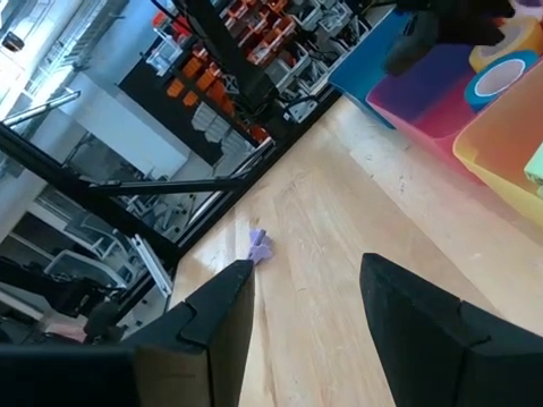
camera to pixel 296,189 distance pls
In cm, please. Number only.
56.7
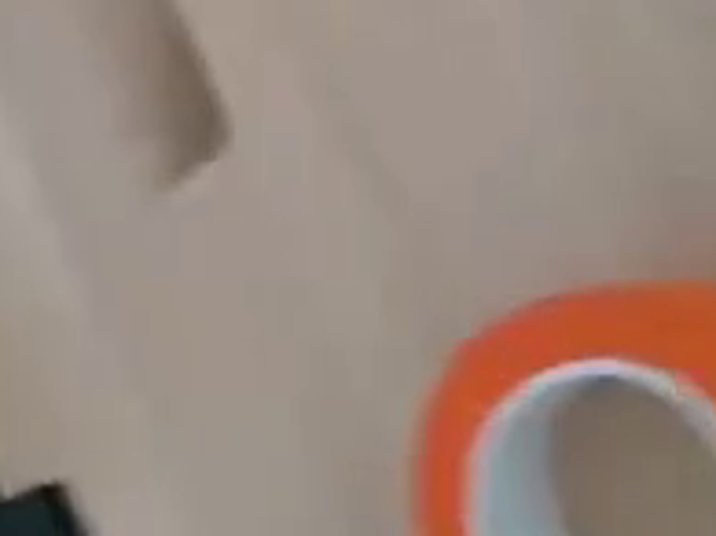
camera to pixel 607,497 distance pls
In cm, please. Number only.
17.8
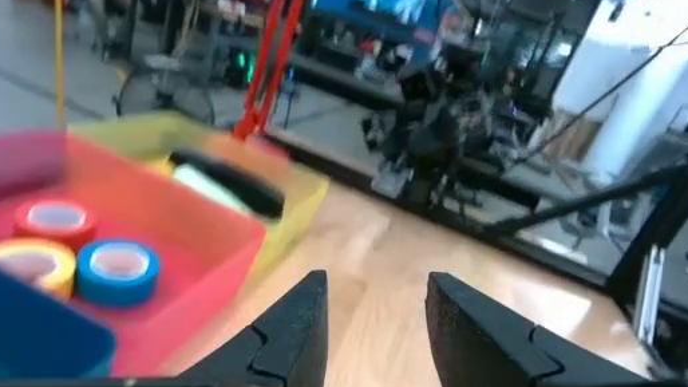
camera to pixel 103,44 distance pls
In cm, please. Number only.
416.9
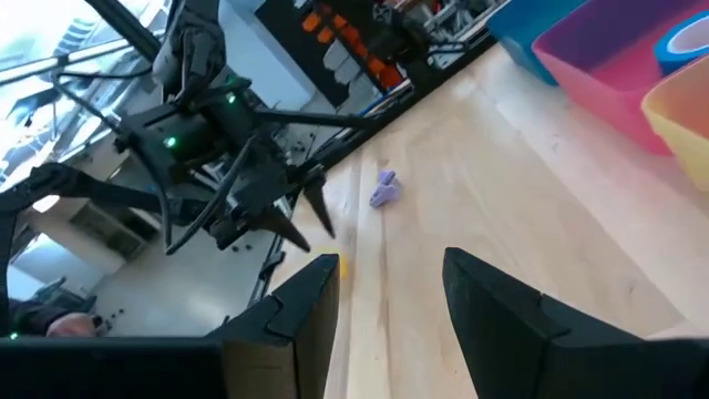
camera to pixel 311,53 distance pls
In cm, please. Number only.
366.5
